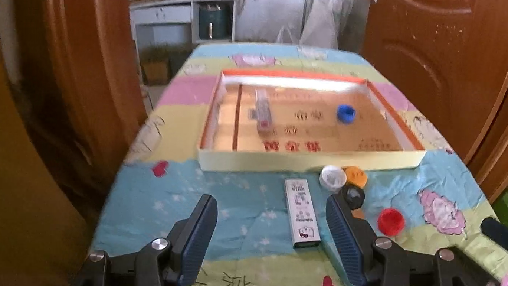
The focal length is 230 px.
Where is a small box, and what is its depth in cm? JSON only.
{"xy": [262, 112], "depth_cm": 31.7}
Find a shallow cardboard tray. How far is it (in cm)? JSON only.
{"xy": [309, 161], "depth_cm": 25.6}
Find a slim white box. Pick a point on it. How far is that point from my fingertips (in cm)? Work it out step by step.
Where the fingertips would meet: pixel (273, 198), depth: about 13.1 cm
Slim white box: pixel (302, 216), depth: about 21.0 cm
Ahead = object depth - fingertip depth = 21.0 - 13.1 = 7.9 cm
Right of the fingertips: about 2.8 cm
Down from the fingertips: about 3.9 cm
Straight-line distance = sqrt(ahead^2 + right^2 + down^2) = sqrt(7.9^2 + 2.8^2 + 3.9^2) = 9.2 cm
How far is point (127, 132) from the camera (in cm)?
27.2
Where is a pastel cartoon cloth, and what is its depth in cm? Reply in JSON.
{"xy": [186, 203], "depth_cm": 21.6}
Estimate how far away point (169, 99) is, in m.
0.370
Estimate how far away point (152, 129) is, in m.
0.299
